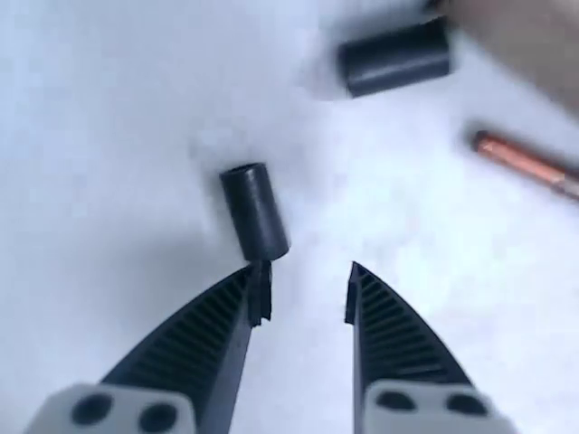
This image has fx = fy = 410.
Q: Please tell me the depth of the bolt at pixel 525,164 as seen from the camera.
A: 134 mm
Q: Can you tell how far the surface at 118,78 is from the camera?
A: 150 mm
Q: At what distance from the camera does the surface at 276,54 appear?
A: 142 mm
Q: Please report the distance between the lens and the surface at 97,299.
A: 172 mm
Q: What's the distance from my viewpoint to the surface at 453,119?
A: 141 mm
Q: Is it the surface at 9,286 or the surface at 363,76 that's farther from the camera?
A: The surface at 9,286
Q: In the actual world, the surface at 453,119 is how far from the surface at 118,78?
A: 121 mm
